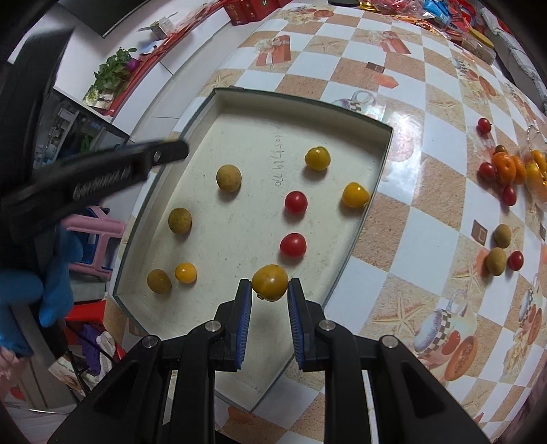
[INFO] lens-to-point [422, 135] distance: 0.164 m
[INFO] lens-to-point [309, 349] distance: 0.065 m
[INFO] lens-to-point [139, 155] distance: 0.089 m
